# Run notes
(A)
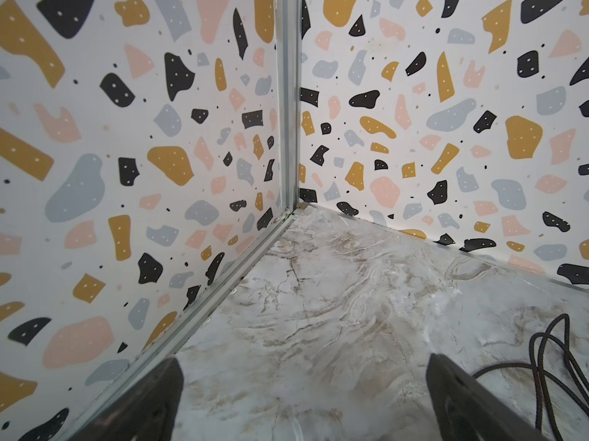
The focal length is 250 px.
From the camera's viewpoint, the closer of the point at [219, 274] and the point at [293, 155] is the point at [219, 274].
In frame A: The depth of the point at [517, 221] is 0.391 meters.
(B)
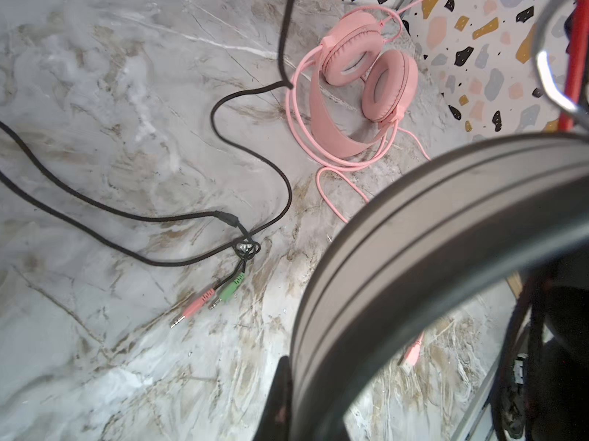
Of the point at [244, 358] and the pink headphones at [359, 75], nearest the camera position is the point at [244, 358].
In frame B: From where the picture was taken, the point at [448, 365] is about 0.361 meters away.
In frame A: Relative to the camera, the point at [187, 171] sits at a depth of 0.338 meters.
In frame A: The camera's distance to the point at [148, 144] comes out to 0.287 meters.
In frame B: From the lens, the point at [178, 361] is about 0.233 meters away.
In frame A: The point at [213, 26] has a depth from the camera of 0.321 meters.
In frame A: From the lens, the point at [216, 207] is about 0.401 meters away.
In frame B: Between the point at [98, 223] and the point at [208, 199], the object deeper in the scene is the point at [208, 199].
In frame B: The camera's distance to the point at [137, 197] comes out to 0.263 meters.
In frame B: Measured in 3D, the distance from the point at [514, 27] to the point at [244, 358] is 0.778 meters.
